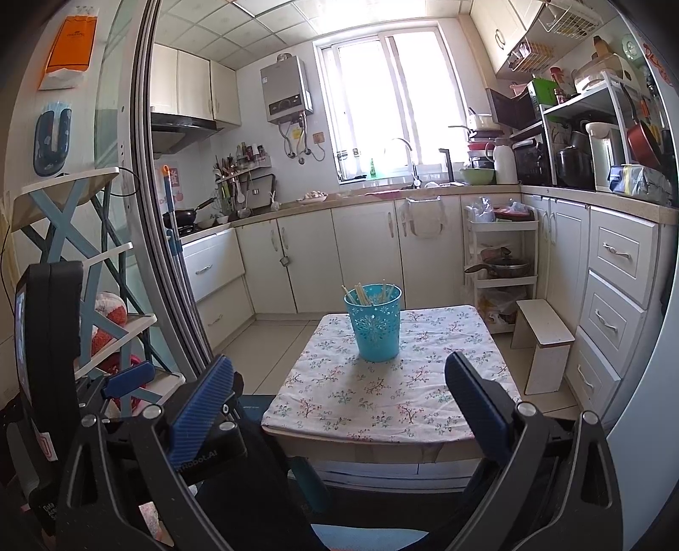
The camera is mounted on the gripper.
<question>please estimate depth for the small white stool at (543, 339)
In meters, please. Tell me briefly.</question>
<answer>The small white stool at (543, 339) sits about 0.73 meters away.</answer>
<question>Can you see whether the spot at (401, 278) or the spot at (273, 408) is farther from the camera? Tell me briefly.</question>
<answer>The spot at (401, 278) is further.</answer>
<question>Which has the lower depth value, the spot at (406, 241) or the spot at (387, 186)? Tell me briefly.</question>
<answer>The spot at (406, 241) sits closer.</answer>
